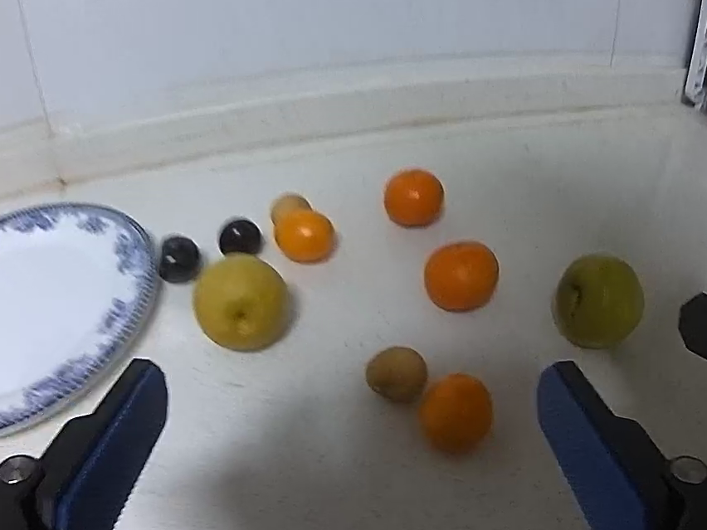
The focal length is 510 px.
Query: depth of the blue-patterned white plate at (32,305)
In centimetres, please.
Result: 28.3 cm
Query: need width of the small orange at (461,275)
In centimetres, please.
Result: 4.0 cm
